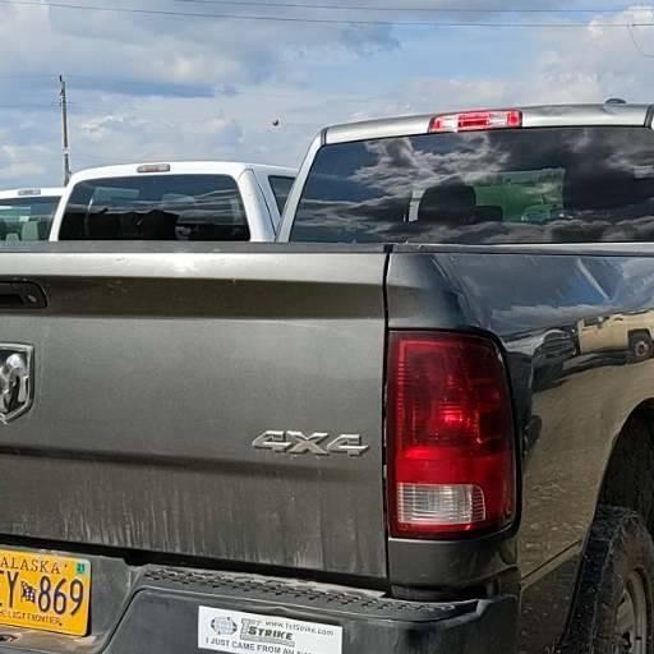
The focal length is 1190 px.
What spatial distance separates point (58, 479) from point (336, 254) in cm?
86

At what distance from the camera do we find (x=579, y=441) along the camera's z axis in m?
2.80

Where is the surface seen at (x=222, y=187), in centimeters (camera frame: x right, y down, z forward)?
(-75, -100, 865)

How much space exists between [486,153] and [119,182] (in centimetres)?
493

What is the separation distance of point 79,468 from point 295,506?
1.81 ft

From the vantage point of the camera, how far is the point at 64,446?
105 inches

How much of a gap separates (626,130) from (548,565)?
233cm

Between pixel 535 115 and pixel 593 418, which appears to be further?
pixel 535 115

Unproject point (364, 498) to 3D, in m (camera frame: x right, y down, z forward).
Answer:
(0.08, 0.35, 2.38)

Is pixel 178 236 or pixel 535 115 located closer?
pixel 535 115

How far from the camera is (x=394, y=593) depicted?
2.39m

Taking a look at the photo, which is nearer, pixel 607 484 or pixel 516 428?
pixel 516 428

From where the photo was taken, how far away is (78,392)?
2.65 m

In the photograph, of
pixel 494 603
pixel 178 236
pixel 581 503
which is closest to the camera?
pixel 494 603

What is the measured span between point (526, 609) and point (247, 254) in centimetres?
97

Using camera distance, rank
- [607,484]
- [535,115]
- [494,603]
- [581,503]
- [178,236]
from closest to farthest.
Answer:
[494,603]
[581,503]
[607,484]
[535,115]
[178,236]

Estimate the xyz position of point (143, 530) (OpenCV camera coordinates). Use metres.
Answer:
(-0.41, 0.45, 2.63)

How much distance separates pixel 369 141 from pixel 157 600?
2.81m

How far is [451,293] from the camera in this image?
236cm

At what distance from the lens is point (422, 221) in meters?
4.67

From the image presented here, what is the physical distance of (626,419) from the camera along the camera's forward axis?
3.21m

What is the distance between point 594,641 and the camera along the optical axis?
2892mm

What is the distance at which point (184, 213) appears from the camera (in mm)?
8837
